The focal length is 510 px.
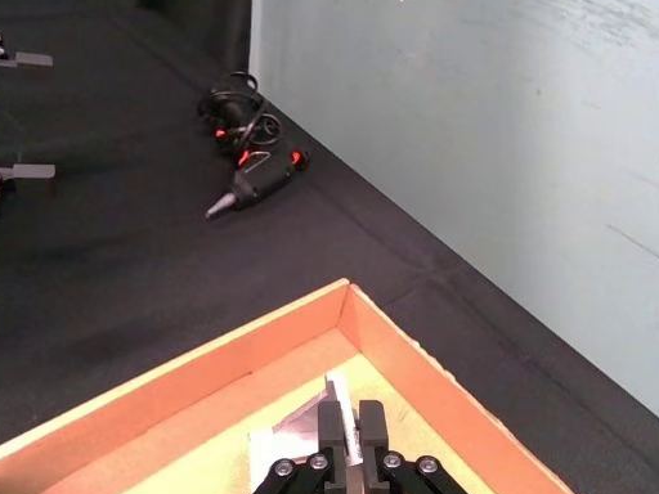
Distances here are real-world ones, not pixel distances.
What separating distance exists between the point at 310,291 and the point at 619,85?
40.8 centimetres

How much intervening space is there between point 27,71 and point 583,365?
1.268ft

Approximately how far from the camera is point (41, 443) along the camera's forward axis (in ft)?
0.667

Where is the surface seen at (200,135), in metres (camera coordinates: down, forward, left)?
(-0.103, 0.461, 0.119)

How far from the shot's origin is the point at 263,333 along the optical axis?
0.897ft

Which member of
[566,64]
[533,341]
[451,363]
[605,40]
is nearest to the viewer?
[451,363]

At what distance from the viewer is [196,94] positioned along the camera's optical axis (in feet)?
1.697

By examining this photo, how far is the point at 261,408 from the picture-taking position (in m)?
0.274

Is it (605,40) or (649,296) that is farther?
(649,296)

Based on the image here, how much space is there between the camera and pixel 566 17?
542 millimetres

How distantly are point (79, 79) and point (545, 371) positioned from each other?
49.4 centimetres

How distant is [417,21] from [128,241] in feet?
1.742

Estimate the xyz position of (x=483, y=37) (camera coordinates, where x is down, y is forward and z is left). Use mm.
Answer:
(-259, 625, -190)

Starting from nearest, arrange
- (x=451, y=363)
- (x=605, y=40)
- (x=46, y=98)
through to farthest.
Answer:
1. (x=451, y=363)
2. (x=46, y=98)
3. (x=605, y=40)

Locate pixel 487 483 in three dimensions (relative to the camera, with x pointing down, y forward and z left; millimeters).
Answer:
(123, 268, -82)

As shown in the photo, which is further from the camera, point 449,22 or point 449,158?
point 449,158

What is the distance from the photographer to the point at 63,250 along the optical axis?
32.8 centimetres

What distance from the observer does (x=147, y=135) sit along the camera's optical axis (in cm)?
44.5

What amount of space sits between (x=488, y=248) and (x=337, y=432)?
2.045 ft

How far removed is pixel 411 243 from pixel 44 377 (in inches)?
10.53

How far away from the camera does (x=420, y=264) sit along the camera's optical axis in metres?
0.387

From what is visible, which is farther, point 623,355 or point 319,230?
point 623,355

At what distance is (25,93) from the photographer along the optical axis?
0.461m
